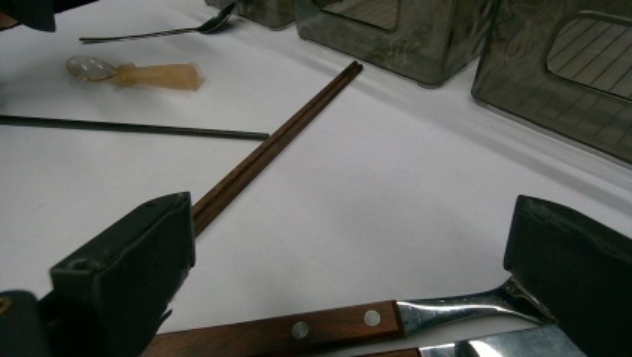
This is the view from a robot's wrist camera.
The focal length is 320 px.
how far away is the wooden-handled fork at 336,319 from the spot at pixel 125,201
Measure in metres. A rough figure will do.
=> Just about 0.14 metres.
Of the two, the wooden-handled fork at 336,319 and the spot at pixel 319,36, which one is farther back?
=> The spot at pixel 319,36, I'd say.
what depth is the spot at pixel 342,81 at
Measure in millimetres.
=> Somewhere near 237 millimetres.
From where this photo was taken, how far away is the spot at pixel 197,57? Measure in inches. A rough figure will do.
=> Looks like 12 inches.
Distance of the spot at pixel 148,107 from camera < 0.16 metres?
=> No
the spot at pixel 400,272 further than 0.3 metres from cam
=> No
